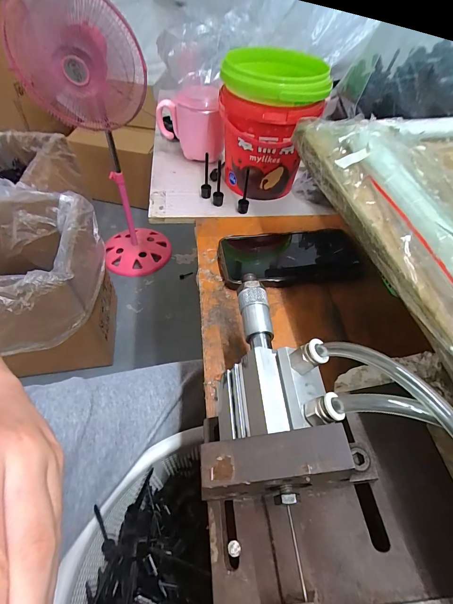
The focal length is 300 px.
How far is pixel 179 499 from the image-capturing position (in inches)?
15.23

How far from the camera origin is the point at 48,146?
1.119 metres

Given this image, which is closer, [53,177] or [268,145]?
[268,145]

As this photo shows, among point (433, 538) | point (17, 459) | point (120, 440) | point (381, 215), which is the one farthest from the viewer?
point (120, 440)

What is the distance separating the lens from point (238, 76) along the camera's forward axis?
346mm

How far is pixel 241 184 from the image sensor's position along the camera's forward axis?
0.447 meters

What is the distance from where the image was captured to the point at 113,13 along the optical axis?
2.371 ft

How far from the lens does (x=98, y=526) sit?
0.353 m

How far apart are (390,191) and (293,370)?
0.465 ft

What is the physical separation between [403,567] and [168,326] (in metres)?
1.061

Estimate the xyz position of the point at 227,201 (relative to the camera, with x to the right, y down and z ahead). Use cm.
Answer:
(0.2, -14.8, 44.4)

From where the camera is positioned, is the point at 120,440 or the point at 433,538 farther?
the point at 120,440

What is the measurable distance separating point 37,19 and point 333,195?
92.2 cm

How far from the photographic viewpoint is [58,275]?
2.214 ft

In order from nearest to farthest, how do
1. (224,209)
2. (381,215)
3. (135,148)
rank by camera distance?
(381,215)
(224,209)
(135,148)

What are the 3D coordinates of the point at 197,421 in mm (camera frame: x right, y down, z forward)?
(-41, 166, 421)

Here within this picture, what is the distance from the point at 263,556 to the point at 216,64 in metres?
0.640

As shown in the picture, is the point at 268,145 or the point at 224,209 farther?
the point at 224,209

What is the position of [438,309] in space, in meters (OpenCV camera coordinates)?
(0.110, 0.004, 0.157)

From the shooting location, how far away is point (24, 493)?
11.6 centimetres

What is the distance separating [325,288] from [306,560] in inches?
9.45

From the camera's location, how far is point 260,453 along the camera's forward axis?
0.144 metres

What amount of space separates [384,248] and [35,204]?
925 mm
